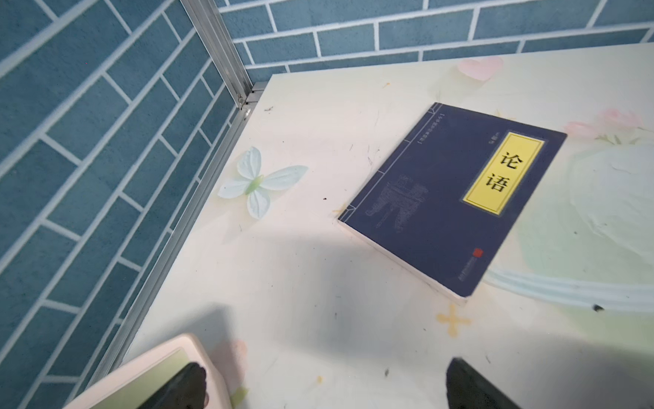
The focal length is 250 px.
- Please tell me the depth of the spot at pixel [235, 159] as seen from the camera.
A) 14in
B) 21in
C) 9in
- A
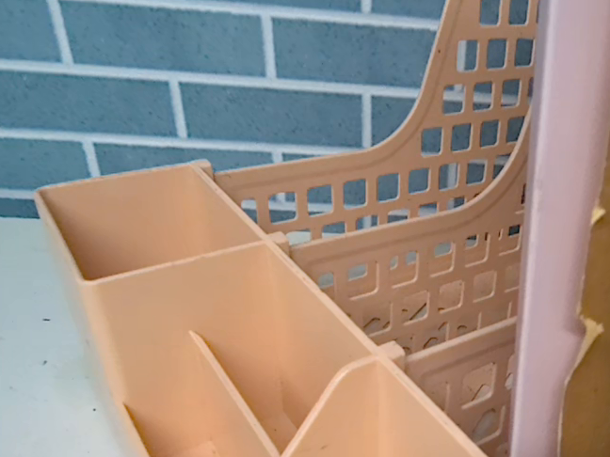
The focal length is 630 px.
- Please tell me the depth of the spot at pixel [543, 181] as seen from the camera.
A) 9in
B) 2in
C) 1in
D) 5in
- D
